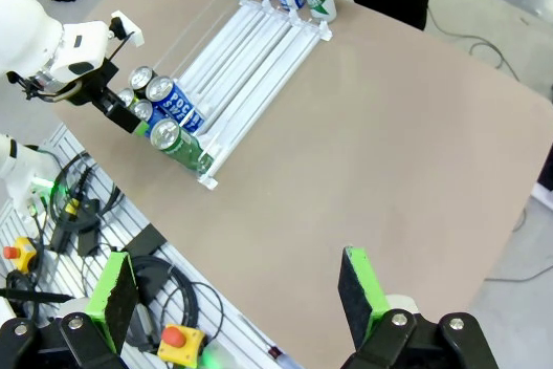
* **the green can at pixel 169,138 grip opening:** 5 centimeters.
